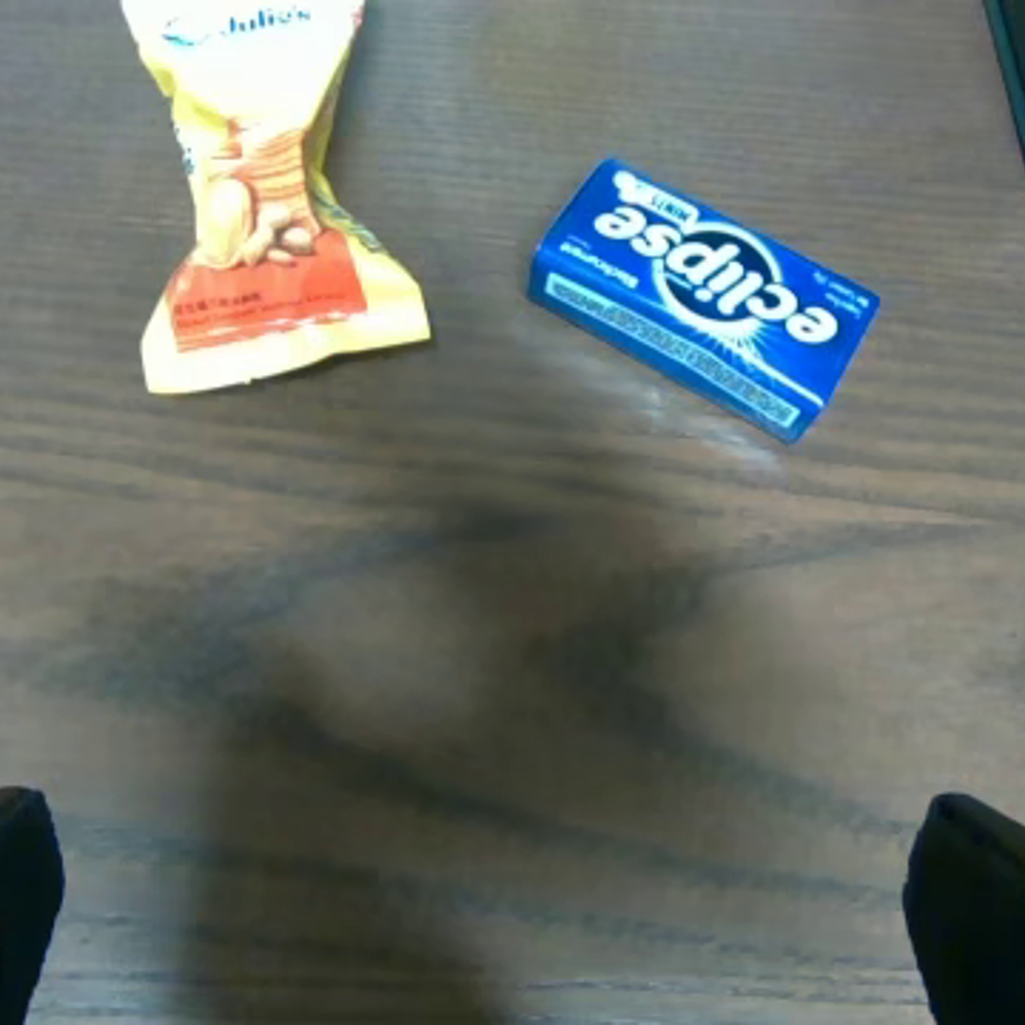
Question: please estimate depth for the yellow-orange snack packet
Answer: About 210 mm.

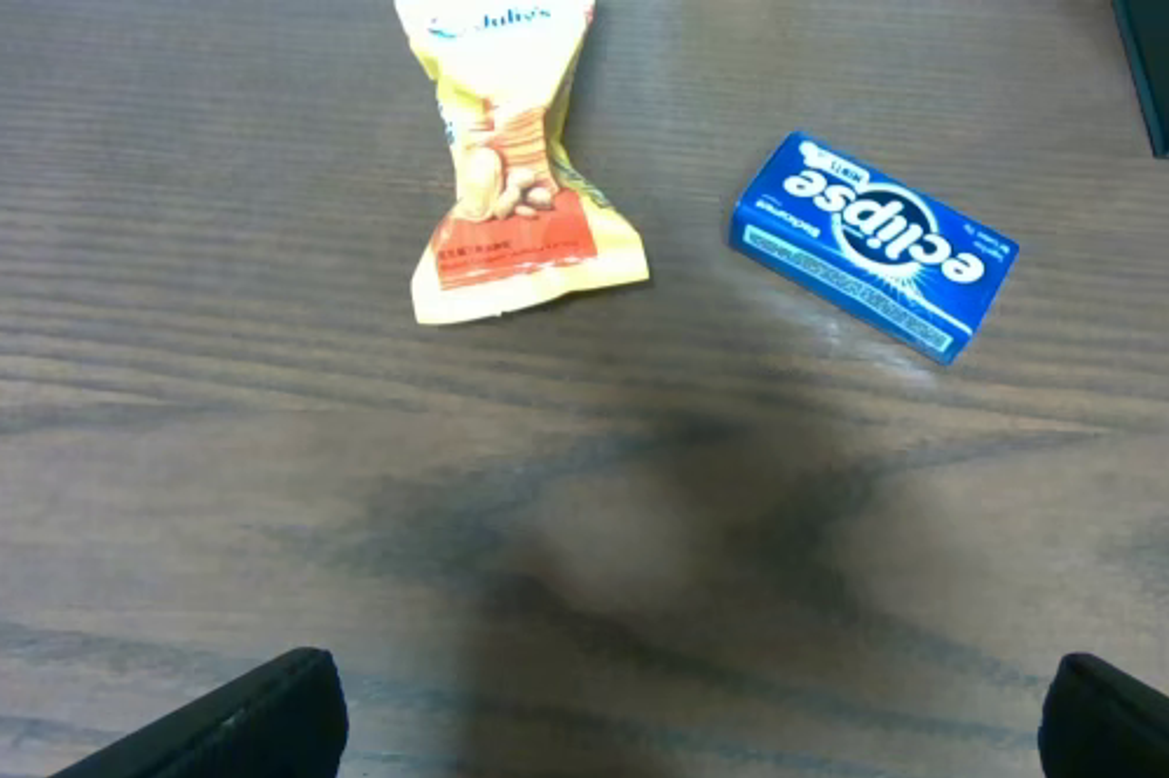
Question: please estimate depth for the blue Eclipse gum box
Answer: About 215 mm.

